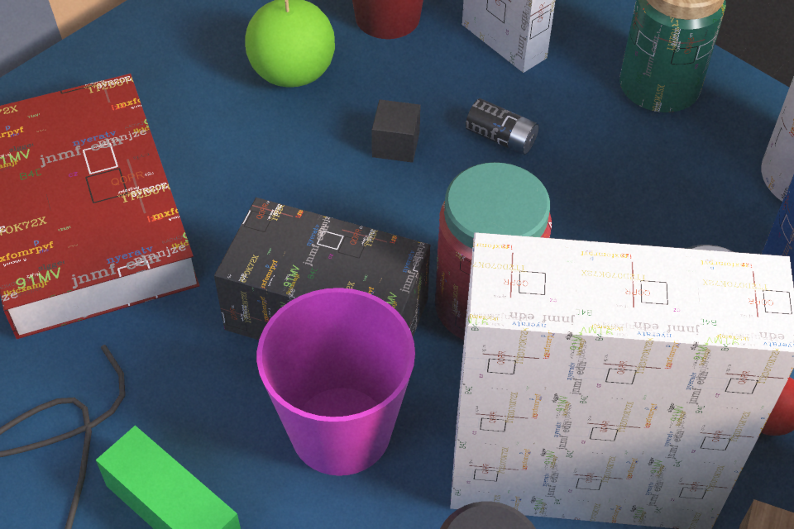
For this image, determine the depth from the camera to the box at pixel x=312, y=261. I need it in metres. 0.777 meters
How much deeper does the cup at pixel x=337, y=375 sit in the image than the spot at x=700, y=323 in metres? 0.200 meters
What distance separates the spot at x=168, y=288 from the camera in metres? 0.836 meters
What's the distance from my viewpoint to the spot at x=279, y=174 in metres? 0.906 meters
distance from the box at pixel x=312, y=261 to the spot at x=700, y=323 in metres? 0.282 meters
